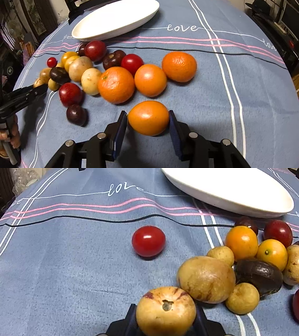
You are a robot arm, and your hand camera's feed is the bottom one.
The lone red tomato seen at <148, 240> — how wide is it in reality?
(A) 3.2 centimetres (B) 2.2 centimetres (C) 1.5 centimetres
A

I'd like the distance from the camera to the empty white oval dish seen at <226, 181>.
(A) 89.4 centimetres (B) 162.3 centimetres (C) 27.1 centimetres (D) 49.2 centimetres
C

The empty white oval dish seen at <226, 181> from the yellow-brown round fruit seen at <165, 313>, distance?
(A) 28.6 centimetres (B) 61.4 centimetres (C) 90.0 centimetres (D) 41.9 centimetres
A

